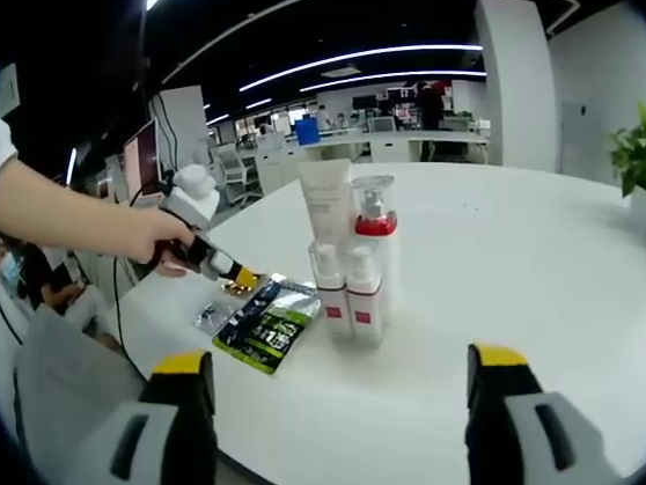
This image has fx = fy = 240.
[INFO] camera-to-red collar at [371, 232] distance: 8.7 in
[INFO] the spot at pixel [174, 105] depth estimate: 132.5 in
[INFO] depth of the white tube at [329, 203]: 9.2 in
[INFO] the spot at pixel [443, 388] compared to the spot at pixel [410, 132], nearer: the spot at pixel [443, 388]
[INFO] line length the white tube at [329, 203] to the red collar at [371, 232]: 2.0 in
